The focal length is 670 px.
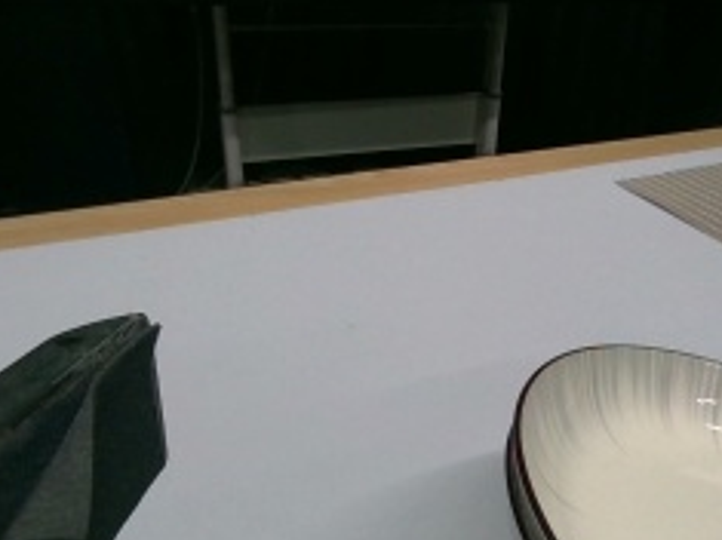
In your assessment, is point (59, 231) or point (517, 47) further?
point (517, 47)

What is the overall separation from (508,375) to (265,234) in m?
0.206

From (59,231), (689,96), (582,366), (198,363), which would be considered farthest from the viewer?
(689,96)

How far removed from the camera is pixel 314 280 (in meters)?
0.402

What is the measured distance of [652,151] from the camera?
64.5 cm

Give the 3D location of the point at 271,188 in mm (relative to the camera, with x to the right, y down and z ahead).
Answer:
(-71, -66, 558)

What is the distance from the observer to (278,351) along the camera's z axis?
34.1 centimetres

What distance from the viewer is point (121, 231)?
19.36 inches

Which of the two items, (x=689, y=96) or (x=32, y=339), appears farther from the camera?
(x=689, y=96)

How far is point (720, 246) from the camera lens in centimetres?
43.9

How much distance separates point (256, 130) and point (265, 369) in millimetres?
1514

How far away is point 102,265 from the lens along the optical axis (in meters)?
0.420

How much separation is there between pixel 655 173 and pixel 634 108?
114.7cm

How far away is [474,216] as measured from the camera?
48.2 centimetres

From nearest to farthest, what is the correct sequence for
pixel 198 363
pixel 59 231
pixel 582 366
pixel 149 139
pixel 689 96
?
pixel 582 366 < pixel 198 363 < pixel 59 231 < pixel 689 96 < pixel 149 139

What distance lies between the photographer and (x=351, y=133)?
1843 mm

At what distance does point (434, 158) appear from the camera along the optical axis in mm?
1938

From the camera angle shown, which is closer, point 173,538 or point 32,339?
point 173,538

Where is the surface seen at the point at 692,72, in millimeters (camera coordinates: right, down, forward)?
(703, -420, 1374)

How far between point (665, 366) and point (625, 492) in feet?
0.180

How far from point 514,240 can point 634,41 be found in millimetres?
1412

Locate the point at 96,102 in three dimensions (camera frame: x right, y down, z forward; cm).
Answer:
(-58.7, -37.3, 157.3)

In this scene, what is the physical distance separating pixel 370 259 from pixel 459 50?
153.6cm
